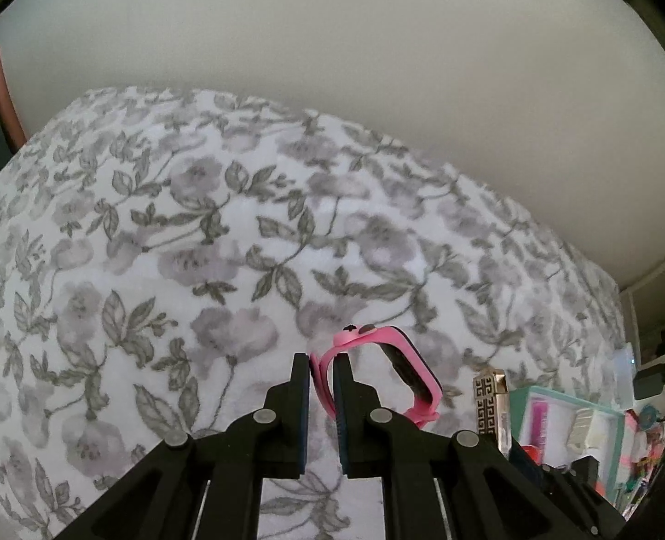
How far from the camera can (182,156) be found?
11.32 inches

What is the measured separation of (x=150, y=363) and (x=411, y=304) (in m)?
0.23

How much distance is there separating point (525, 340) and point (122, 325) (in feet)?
1.31

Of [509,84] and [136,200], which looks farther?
[509,84]

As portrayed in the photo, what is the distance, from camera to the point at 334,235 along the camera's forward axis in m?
0.26

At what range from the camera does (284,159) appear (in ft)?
1.01

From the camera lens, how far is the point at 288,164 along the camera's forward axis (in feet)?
1.00

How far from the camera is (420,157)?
36.0 centimetres

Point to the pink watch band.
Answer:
(392, 365)

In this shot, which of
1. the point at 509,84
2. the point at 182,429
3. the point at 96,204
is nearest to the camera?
the point at 182,429

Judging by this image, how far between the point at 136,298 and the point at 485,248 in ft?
1.21

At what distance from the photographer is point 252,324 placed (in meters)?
0.21

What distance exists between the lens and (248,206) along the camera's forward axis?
0.27 m

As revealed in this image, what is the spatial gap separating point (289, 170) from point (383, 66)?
21.2cm

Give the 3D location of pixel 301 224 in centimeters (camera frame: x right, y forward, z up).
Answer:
(-2.9, 26.5, 4.3)

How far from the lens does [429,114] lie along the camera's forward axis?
0.35 m

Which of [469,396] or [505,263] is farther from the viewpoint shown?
[505,263]

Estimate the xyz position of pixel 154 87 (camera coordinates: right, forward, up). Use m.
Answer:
(-0.325, 0.371, 0.355)
